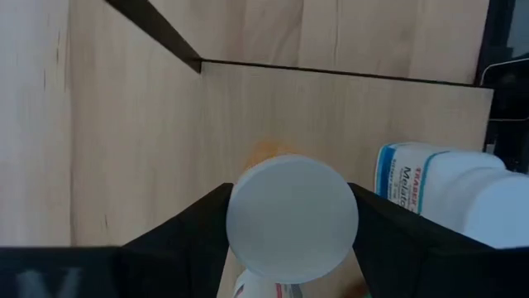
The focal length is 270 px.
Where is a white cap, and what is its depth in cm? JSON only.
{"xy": [293, 218], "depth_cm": 8.7}
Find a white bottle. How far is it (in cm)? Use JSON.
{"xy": [452, 185], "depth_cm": 11.4}
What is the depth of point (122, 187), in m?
0.229
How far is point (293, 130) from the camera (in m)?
0.180
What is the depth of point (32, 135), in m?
0.223
